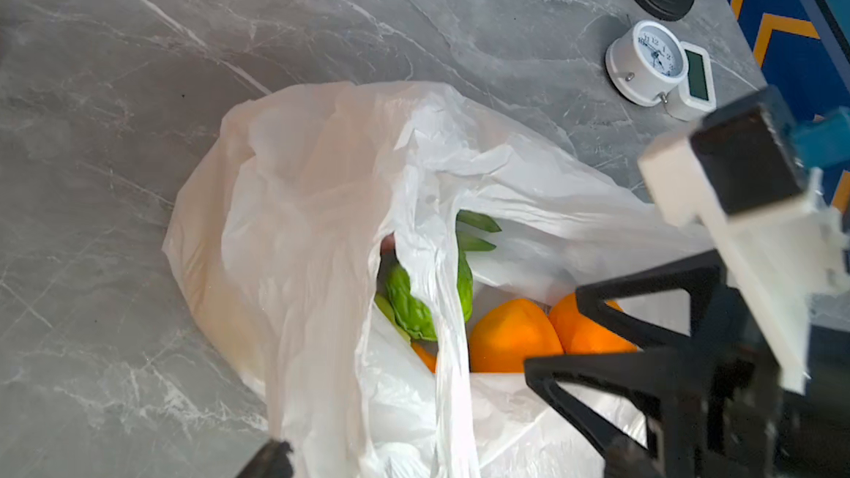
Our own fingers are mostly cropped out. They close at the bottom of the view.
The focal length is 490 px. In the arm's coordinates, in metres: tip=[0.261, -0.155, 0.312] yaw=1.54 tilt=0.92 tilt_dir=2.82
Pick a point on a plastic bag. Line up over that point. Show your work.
Plastic bag: at (264, 225)
Spot straight below the gripper: (294, 429)
Error right in the image ≈ -0.039 m
Error up in the image ≈ 0.090 m
Image right, in the arm's axes = (cos(yaw), sin(yaw)) = (cos(1.54), sin(1.54)) = (0.031, 1.000)
Image up, in the arm's axes = (-sin(yaw), cos(yaw)) = (-1.000, 0.031)
Move = error right · image right + error up · image up = -0.039 · (0.031, 1.000) + 0.090 · (-1.000, 0.031) = (-0.091, -0.036) m
Target = tip + move = (0.261, -0.155) + (-0.091, -0.036) = (0.170, -0.191) m
Length of the move = √((-0.091)² + (-0.036)²) = 0.098 m
Lined up already (within 0.02 m)? 0.098 ≥ 0.02, so no
